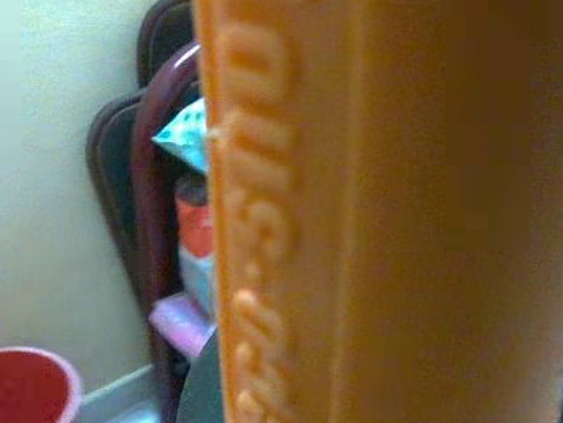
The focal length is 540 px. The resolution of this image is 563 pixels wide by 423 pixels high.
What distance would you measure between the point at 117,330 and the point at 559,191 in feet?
3.239

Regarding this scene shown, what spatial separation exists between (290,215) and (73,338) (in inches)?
37.61

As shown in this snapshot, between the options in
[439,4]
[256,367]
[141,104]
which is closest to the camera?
[439,4]

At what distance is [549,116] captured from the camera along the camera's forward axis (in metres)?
0.042

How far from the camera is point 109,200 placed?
2.668 feet

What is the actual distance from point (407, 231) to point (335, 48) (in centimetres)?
1.7

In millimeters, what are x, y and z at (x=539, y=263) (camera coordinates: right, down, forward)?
(23, 5, 48)

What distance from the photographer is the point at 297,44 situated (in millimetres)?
45

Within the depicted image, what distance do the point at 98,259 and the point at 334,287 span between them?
2.946 ft

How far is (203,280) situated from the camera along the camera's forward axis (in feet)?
2.535

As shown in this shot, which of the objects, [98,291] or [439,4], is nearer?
[439,4]

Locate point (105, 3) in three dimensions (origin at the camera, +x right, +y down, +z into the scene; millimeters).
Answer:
(-250, -294, 768)

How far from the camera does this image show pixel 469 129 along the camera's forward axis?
0.139 ft

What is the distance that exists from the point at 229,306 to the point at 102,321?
0.937 meters

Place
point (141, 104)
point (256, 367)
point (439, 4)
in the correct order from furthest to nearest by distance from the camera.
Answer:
point (141, 104) → point (256, 367) → point (439, 4)

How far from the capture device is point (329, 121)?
0.151 ft

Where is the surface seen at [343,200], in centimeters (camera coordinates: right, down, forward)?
(0.6, -0.1, 4.8)

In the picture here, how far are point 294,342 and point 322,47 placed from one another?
0.030 metres

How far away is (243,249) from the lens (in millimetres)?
58

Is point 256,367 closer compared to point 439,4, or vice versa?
point 439,4

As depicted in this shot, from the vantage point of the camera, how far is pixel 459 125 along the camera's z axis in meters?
0.042

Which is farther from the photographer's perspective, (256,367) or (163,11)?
(163,11)

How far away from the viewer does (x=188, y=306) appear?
0.809 m
